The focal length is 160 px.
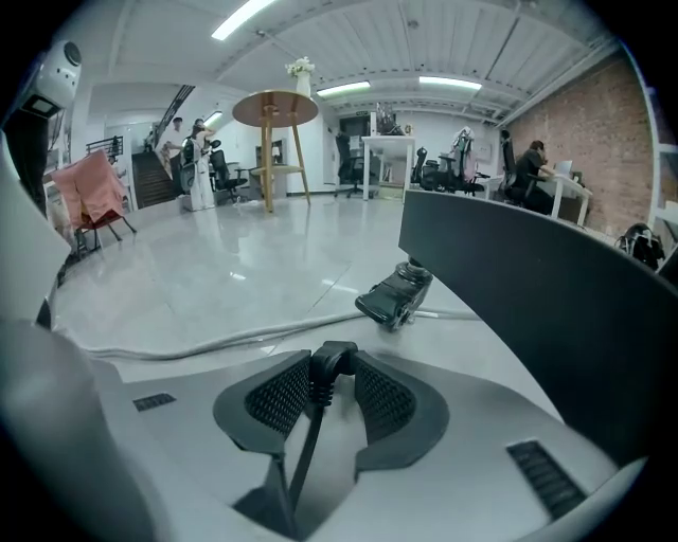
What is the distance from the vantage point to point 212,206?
91.97 inches

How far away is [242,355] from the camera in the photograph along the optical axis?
11.9 centimetres

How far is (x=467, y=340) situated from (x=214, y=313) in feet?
0.897

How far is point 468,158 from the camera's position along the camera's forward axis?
157.2 centimetres

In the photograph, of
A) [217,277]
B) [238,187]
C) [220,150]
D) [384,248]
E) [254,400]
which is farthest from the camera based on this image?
[238,187]

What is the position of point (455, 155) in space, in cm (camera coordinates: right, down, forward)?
(166.3, -164.4, 162.4)

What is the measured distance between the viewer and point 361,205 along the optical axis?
1.236 meters

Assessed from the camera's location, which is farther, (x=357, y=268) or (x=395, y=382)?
(x=357, y=268)

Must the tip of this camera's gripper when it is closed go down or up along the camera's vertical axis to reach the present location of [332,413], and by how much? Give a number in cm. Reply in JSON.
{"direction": "down", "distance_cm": 3.7}

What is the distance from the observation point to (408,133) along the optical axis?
1371 millimetres

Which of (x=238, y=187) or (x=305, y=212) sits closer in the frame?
(x=305, y=212)

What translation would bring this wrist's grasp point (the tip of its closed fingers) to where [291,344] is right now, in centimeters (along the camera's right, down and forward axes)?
(-3.1, 1.0, 2.5)

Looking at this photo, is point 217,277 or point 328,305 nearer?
point 328,305

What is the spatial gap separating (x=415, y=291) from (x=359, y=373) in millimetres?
72

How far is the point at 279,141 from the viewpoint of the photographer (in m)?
2.797

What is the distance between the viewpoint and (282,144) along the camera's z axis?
2835mm

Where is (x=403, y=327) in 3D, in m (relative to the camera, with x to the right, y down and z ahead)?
(0.066, 0.053, 0.145)

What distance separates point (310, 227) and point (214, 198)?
3.279 metres

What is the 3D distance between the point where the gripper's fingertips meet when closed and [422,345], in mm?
88

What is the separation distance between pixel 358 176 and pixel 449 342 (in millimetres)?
2838

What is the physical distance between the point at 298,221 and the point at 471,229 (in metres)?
0.634

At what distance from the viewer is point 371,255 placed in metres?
0.312

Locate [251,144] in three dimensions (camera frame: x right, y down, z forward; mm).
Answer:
(-2069, -3193, 3081)

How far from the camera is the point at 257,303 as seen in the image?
0.180 m

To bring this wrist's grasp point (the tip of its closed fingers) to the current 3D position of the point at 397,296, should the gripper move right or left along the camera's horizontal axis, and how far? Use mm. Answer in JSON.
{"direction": "right", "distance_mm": 51}

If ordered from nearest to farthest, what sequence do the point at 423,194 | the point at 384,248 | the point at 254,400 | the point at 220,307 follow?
1. the point at 254,400
2. the point at 423,194
3. the point at 220,307
4. the point at 384,248

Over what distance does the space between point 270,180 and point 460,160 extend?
2422 millimetres
